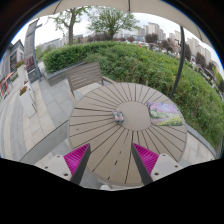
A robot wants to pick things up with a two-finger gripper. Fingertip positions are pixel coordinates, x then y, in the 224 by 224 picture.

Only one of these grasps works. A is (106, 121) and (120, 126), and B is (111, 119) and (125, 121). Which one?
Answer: B

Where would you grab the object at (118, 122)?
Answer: [[112, 118], [124, 117]]

